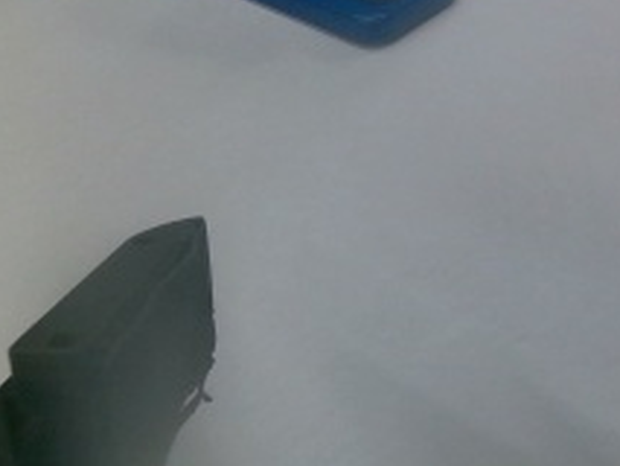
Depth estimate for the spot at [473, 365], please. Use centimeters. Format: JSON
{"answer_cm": 13.7}
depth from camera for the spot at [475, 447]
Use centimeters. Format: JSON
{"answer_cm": 12.5}
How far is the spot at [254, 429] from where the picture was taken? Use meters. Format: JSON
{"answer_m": 0.139}
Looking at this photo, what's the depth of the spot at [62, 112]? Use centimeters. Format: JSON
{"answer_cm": 23.2}
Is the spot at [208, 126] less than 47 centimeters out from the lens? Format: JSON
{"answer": true}
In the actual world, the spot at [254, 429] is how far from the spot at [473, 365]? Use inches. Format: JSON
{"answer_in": 1.9}
